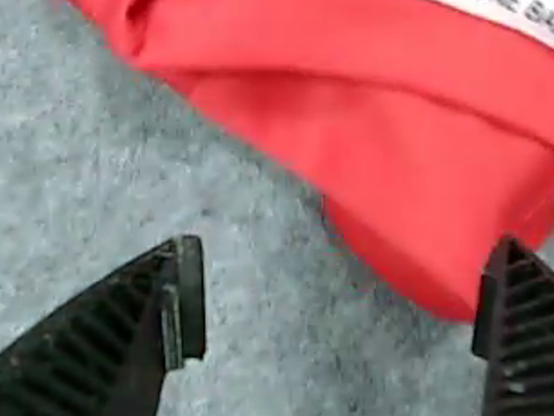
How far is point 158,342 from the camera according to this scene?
0.120 m

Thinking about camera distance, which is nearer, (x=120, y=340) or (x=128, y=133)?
(x=120, y=340)

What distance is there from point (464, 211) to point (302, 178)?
35mm

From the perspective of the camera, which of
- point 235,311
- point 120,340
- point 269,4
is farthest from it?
point 235,311

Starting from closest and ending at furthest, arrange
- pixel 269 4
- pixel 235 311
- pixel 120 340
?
pixel 120 340, pixel 269 4, pixel 235 311

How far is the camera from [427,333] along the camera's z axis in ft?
0.588

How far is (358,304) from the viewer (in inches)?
6.98

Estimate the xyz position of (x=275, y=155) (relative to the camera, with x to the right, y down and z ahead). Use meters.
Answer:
(0.000, -0.010, 0.158)

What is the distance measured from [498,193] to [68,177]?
0.280 feet

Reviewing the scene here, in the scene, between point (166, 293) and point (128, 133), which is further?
point (128, 133)

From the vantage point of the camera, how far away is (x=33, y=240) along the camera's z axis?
0.171m

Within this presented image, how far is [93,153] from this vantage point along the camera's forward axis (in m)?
0.169

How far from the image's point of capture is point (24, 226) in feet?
0.559

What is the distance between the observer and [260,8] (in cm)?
14.5

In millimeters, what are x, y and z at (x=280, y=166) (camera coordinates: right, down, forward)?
(1, -9, 172)

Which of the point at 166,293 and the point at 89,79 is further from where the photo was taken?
the point at 89,79

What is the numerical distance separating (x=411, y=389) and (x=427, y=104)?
0.064 meters

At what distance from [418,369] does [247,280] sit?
0.041 meters

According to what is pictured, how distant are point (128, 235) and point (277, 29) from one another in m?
0.055

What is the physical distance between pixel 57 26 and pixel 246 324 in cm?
7.3

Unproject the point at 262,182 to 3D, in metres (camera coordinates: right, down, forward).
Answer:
(-0.003, -0.005, 0.172)

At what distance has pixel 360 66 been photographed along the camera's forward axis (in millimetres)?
147

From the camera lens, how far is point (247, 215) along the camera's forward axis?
0.173 m
